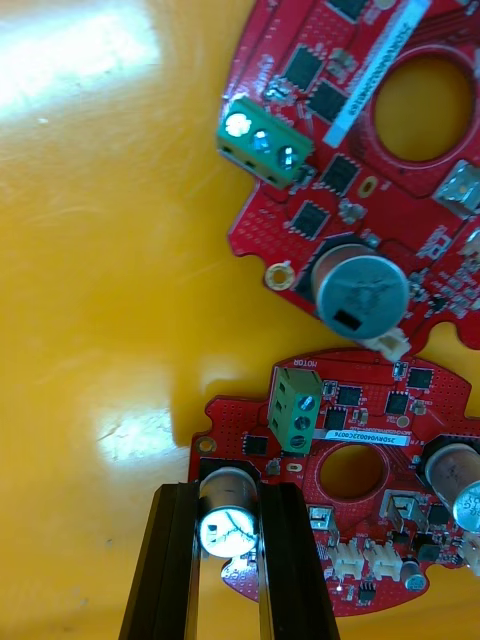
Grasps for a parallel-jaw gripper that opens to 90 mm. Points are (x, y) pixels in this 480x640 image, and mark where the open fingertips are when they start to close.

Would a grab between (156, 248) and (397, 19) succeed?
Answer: Yes

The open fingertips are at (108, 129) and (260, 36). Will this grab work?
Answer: No

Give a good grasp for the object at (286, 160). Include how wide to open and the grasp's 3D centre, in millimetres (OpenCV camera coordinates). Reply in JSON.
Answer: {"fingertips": [[219, 220], [313, 62]], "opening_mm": 33, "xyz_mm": [6, -32, 75]}

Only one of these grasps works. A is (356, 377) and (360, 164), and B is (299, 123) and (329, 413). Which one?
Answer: A

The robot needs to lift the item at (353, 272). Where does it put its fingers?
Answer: [[275, 333], [432, 221]]

